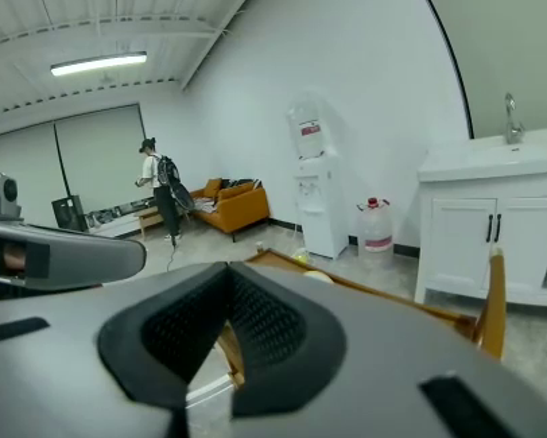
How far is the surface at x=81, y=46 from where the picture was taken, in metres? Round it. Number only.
1.02
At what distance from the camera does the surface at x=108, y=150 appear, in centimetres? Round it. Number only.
290
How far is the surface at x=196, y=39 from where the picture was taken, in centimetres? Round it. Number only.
205
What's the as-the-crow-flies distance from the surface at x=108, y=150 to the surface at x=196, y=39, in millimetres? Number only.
2663
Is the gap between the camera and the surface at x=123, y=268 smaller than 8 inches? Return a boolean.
True
